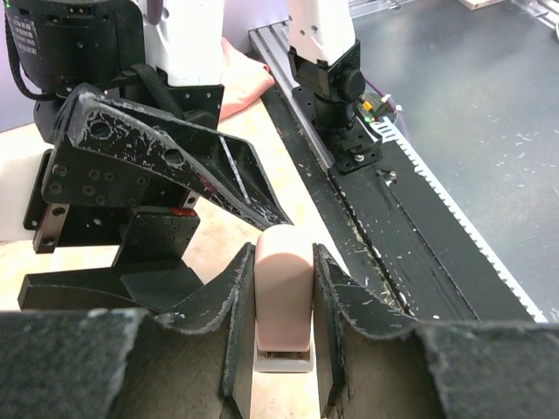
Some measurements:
<question>Say which is nearer to the lens: pixel (477, 17) or pixel (64, 152).
[1] pixel (64, 152)
[2] pixel (477, 17)</question>
<answer>1</answer>
<question>If you stretched a string from pixel (111, 48) straight to pixel (266, 68), how long would it be?
[1] 40.9cm
[2] 63.9cm
[3] 16.7cm
[4] 26.1cm</question>
<answer>1</answer>
<question>Which is farther away in this picture, pixel (207, 146) or pixel (266, 68)?
[1] pixel (207, 146)
[2] pixel (266, 68)</question>
<answer>2</answer>
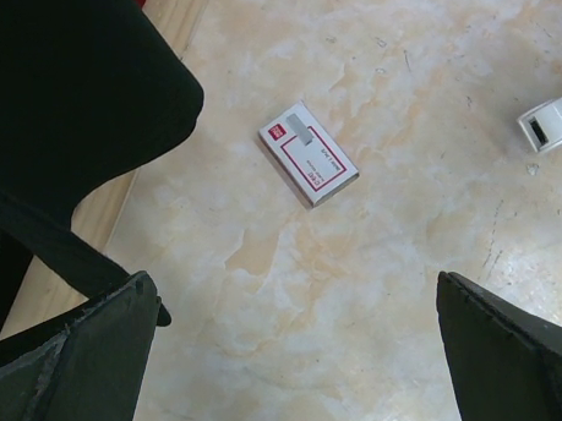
<question>Say which is nearer to the lens: pixel (20, 371) or pixel (185, 222).
[1] pixel (185, 222)
[2] pixel (20, 371)</question>
<answer>2</answer>
<question>If you stretched a string from pixel (424, 18) straight to pixel (472, 115), how long would it be?
[1] 2.6cm
[2] 4.8cm
[3] 8.9cm</question>
<answer>3</answer>
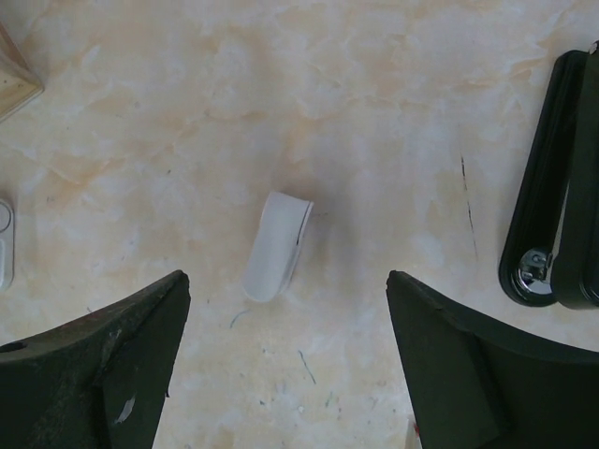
<question>Say which is nearer to the lens: pixel (233, 37) or pixel (74, 415).
[1] pixel (74, 415)
[2] pixel (233, 37)</question>
<answer>1</answer>
<question>If you stretched a string from pixel (233, 37) straight to pixel (388, 434), how long would it be?
[1] 28.0cm
[2] 63.4cm
[3] 95.5cm
[4] 42.1cm</question>
<answer>1</answer>
